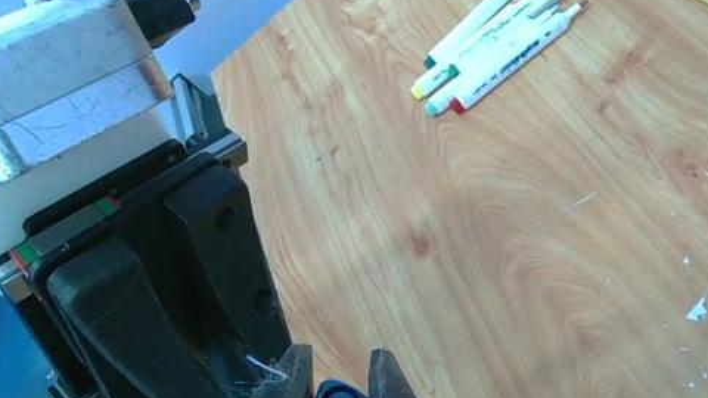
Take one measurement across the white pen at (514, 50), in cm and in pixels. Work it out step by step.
Real size ≈ 9.9 cm
Opposite edges: (450, 103), (568, 8)
Apparent size = √((568 − 450)² + (103 − 8)²) = 151 px
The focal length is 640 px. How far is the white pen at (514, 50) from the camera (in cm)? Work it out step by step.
Distance = focal length × real size / apparent size = 640 × 9.9 / 151 = 42.0 cm
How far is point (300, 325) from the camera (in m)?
0.455
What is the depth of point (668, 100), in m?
0.366
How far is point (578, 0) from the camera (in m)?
0.429
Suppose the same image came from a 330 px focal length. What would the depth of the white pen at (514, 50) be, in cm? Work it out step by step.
Distance = focal length × real size / apparent size = 330 × 9.9 / 151 = 21.6 cm
